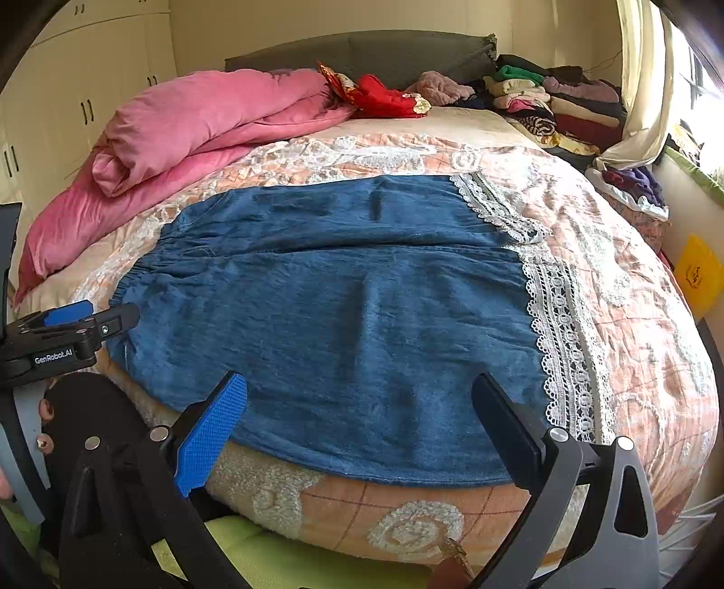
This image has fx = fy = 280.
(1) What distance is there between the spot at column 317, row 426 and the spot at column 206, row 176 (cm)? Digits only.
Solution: 71.1
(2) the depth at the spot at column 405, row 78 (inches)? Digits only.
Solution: 56.3
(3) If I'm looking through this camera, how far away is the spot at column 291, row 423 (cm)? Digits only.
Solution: 16.9
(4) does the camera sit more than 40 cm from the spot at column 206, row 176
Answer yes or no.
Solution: yes
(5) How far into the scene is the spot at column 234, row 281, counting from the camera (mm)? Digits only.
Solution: 251
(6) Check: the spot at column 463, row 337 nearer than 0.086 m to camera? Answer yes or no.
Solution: no
